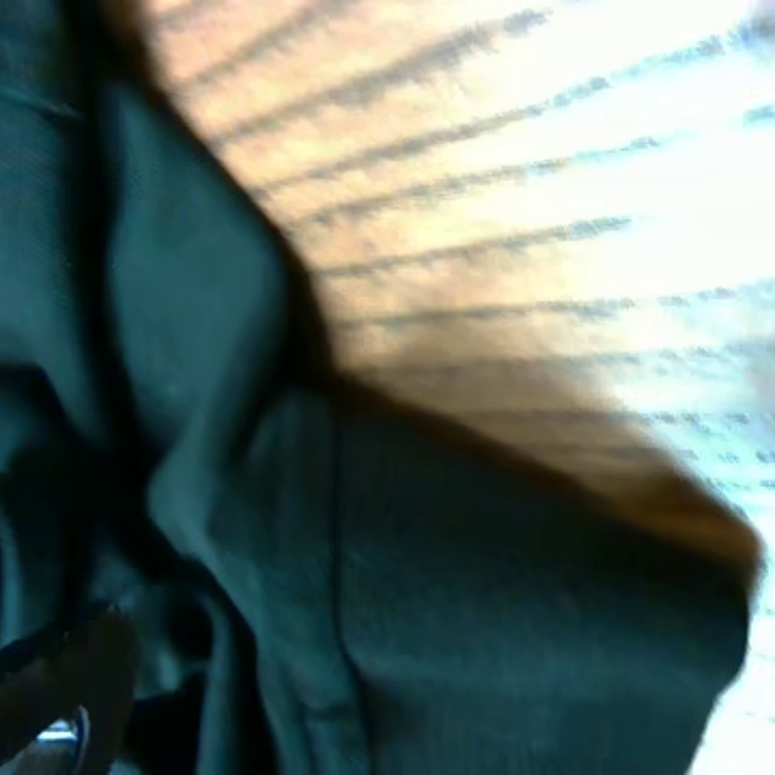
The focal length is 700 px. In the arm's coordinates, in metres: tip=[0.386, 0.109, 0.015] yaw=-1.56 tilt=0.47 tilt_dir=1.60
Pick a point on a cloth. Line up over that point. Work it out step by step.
Cloth: pixel (76, 429)
Where the gripper would land: (459, 640)
Offset right in the image ~ -0.082 m
Offset up in the image ~ 0.010 m
Image right, in the arm's axes = (cos(yaw), sin(yaw)) = (cos(-1.56), sin(-1.56)) = (0.011, -1.000)
Image up, in the arm's axes = (-sin(yaw), cos(yaw)) = (1.000, 0.011)
Move = offset right * image right + offset up * image up = -0.082 * (0.011, -1.000) + 0.010 * (1.000, 0.011) = (0.009, 0.082) m
Target = tip + move = (0.386, 0.109) + (0.009, 0.082) = (0.395, 0.191) m
Distance to move = sqrt(0.009**2 + 0.082**2) = 0.082 m
Lined up already (within 0.02 m)? 0.082 >= 0.02, so no
